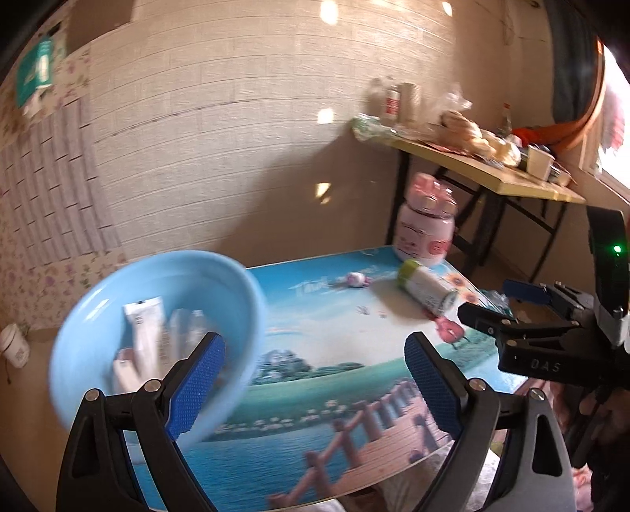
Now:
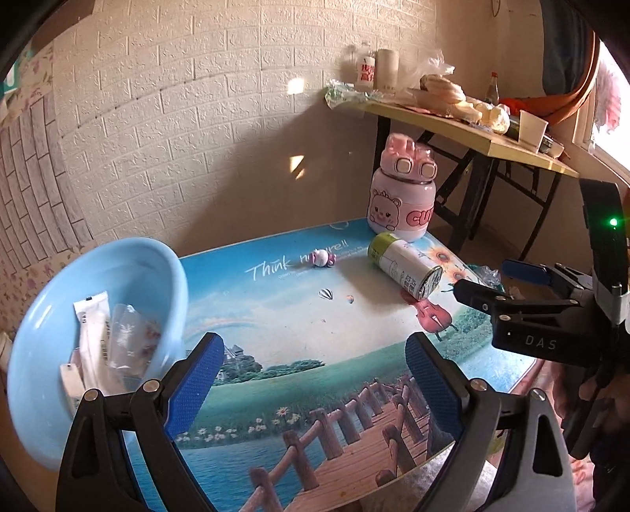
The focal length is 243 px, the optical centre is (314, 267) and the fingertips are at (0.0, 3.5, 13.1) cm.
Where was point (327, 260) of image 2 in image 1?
[362, 282]
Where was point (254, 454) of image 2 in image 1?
[307, 439]
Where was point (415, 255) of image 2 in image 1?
[436, 279]
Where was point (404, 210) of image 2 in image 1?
[426, 240]
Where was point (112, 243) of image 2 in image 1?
[172, 253]
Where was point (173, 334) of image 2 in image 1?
[259, 338]
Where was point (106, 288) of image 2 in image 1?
[160, 294]
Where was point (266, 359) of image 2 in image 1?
[315, 362]
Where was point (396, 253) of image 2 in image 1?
[420, 277]
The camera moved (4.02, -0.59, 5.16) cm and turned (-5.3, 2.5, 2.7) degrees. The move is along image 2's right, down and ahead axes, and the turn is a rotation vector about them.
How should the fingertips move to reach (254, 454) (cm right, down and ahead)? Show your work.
In image 1: (307, 439)
Lens distortion: too large to triangulate
Estimated depth ≈ 14.7 cm
Right of the camera ≈ -4.8 cm
Down from the camera ≈ 15.0 cm
From the fingertips = (right, down, depth) - fingertips = (-4.8, 15.0, 14.7) - (0.0, 3.5, 13.1) = (-4.8, 11.5, 1.6) cm
Is that point where the fingertips would close? no
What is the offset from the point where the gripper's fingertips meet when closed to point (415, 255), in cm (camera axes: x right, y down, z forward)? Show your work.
In image 1: (436, 279)
Lens distortion: small
Without the rotation = (436, 279) rotated by (5.3, -2.5, -2.7) degrees = (423, 251)
Shift in x = 423 - 415 = 8 px, too small to triangulate
Estimated depth ≈ 26.5 cm
Right of the camera ≈ 11.8 cm
Down from the camera ≈ -1.4 cm
From the fingertips = (right, down, depth) - fingertips = (11.8, -1.4, 26.5) - (0.0, 3.5, 13.1) = (11.8, -4.9, 13.4) cm
Is that point where the fingertips would close? no
